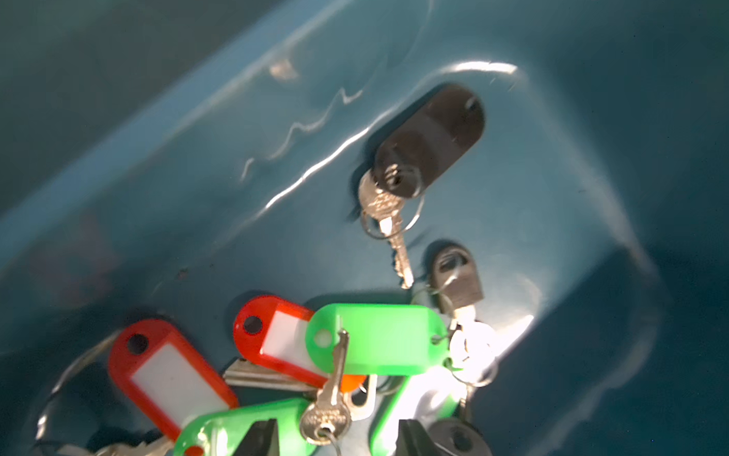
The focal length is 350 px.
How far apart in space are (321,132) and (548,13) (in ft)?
0.252

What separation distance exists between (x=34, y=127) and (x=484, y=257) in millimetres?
155

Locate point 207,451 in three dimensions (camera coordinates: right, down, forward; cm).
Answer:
(-5.0, 6.6, 10.8)

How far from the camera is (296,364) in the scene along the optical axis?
0.375 ft

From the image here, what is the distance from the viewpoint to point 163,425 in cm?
10.6

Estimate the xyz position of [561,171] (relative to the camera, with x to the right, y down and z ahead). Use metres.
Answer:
(0.071, -0.020, 0.132)

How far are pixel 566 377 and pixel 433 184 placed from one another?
0.286 feet

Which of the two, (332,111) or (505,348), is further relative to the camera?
(505,348)

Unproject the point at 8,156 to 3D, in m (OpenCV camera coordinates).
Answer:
(-0.113, -0.021, 0.100)

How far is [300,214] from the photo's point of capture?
0.113 metres

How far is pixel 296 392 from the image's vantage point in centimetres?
11.7

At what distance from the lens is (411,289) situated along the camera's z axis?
0.124m

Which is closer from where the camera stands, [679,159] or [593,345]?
[679,159]

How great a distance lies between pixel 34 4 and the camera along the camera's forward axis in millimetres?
100

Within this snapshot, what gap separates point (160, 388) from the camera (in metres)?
0.105

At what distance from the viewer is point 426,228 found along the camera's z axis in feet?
0.405

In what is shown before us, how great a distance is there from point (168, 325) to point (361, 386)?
6.6 cm

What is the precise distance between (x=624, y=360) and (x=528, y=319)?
0.146ft

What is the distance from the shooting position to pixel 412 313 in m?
0.119

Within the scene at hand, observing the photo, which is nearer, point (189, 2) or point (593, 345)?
point (189, 2)

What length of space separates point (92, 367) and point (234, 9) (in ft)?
0.387
